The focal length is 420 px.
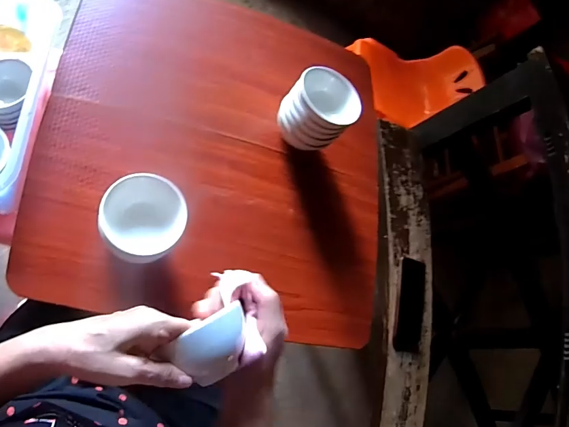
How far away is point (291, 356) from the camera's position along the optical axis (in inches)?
51.70

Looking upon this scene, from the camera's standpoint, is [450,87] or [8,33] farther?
[450,87]

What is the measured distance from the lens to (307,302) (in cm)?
65.3

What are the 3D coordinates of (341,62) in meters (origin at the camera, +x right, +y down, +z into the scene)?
(0.128, -0.292, 0.786)

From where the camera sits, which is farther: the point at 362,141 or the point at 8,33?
the point at 362,141

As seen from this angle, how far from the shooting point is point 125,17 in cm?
60.1

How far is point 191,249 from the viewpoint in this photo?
577 millimetres

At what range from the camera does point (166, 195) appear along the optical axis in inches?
20.00

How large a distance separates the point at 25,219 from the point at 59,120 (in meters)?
0.154

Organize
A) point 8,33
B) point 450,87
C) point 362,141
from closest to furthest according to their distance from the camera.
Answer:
1. point 8,33
2. point 362,141
3. point 450,87

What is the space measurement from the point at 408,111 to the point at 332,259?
0.837m

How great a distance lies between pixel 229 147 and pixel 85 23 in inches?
12.12

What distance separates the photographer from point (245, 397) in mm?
374

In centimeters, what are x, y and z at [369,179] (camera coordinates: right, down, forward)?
(16.4, -6.5, 78.1)

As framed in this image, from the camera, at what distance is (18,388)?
0.266m

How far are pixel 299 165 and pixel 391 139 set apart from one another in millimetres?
295

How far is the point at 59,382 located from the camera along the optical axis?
0.402 metres

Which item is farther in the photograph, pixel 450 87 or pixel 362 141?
pixel 450 87

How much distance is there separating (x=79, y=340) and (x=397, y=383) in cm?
65.1

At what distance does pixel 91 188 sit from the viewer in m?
0.524

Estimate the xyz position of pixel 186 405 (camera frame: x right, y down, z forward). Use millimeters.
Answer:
(-138, 297, 587)

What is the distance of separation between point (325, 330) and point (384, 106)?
2.817 ft

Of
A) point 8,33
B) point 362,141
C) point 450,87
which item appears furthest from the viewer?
point 450,87
